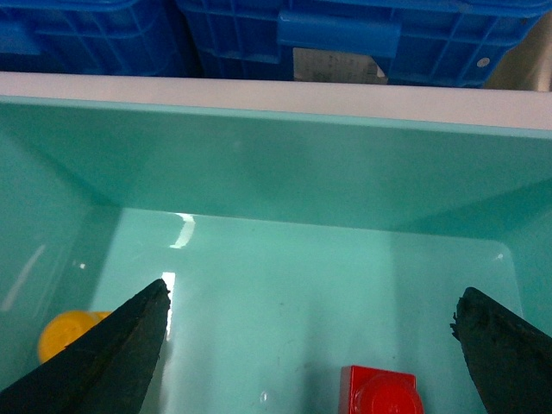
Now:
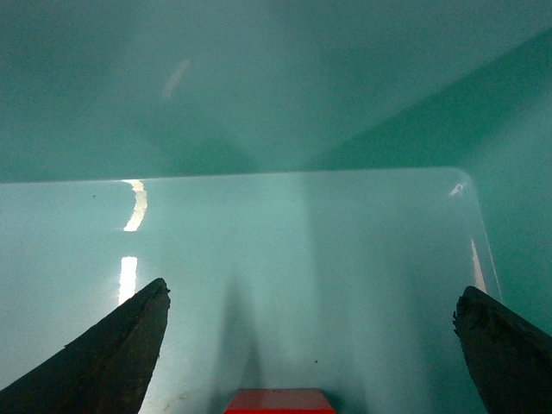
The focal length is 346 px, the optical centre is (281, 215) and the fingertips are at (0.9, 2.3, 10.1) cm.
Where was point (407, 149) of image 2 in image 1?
[464, 227]
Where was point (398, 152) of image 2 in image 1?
[458, 228]
